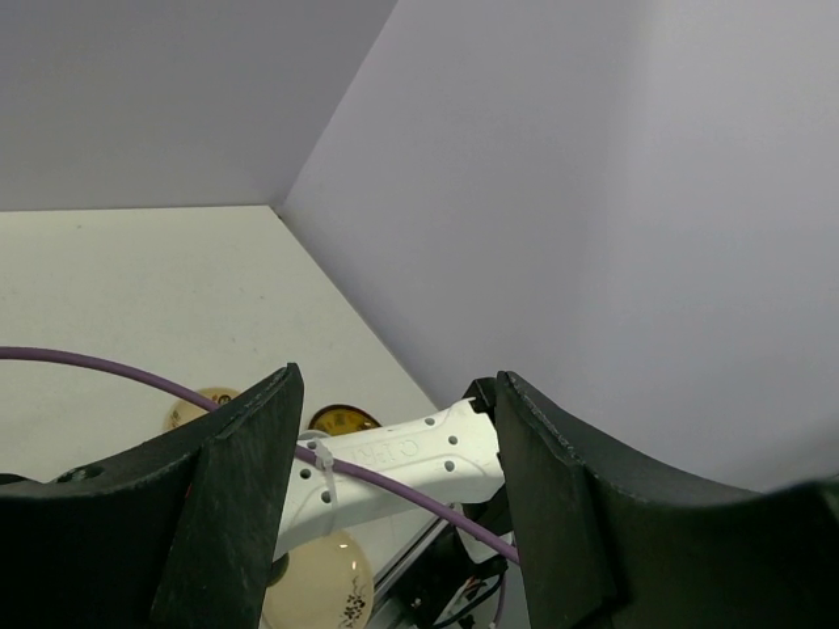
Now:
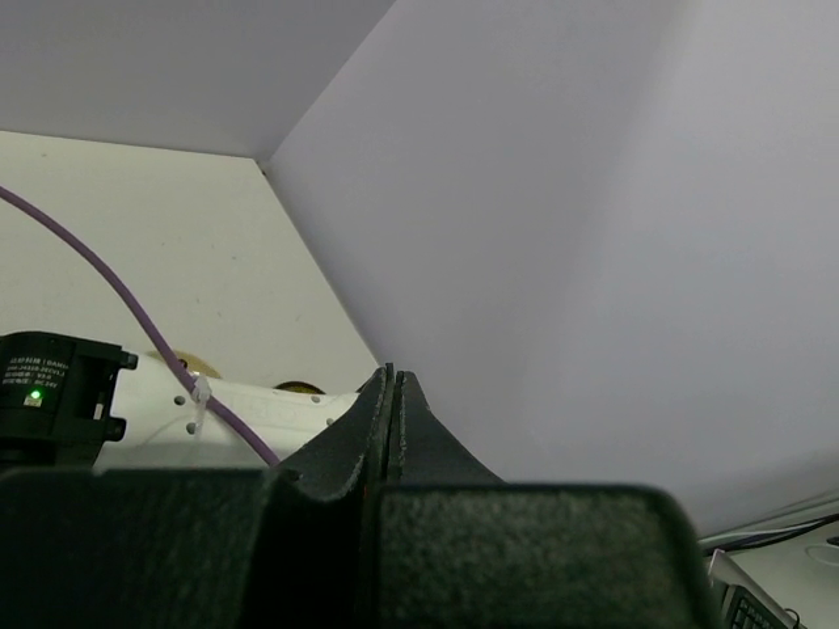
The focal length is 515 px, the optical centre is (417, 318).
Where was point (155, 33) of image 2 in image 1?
[163, 100]
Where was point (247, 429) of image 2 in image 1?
moved
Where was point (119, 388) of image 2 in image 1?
moved
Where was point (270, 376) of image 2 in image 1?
[311, 404]
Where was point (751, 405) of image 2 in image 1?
[799, 356]
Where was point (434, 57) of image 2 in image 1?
[422, 78]
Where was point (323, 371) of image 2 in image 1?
[361, 391]
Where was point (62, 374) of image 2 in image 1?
moved
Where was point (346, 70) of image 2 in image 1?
[342, 106]
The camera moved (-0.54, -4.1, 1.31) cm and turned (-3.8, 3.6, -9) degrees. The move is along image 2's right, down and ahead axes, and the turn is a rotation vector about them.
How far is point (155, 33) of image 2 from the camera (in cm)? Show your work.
In image 1: (163, 100)
Lens distortion: small
Without the rotation = (163, 100) rotated by (3.8, -3.6, 9) degrees = (155, 8)
Disparity in y = 8 − 33 = -25 px
Pixels from centre = 8 − 318 = -310 px
Depth = (focal length × move down − pixels from centre × move ahead) / disparity = (515 × (-4.1) − (-310) × 1.31) / (-25) = (-2111.5 − (-406.1)) / (-25) = -1705.4 / (-25) = 68.2 cm
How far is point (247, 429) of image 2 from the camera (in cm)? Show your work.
In image 1: it moved, so can't triangulate
Depth ≈ 33.4 cm
